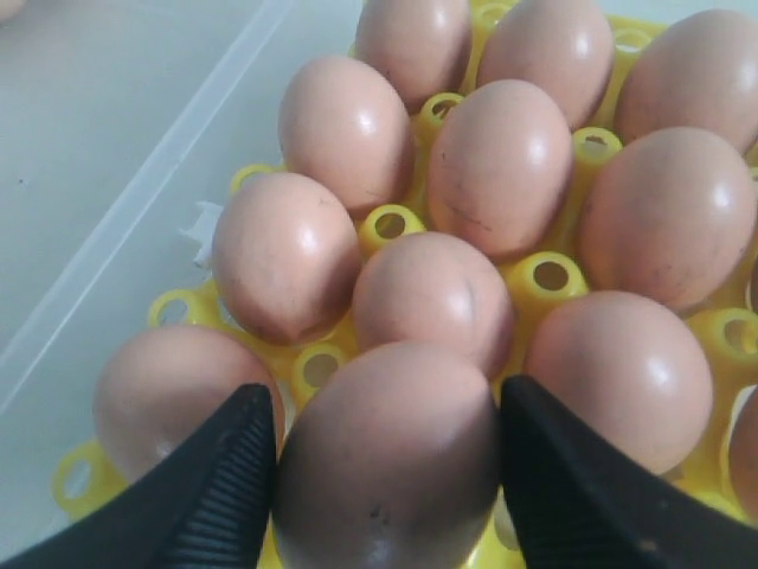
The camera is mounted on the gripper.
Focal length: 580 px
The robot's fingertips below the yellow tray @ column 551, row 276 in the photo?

yes

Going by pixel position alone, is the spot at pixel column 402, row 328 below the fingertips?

no

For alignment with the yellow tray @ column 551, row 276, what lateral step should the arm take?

right 4.7 cm

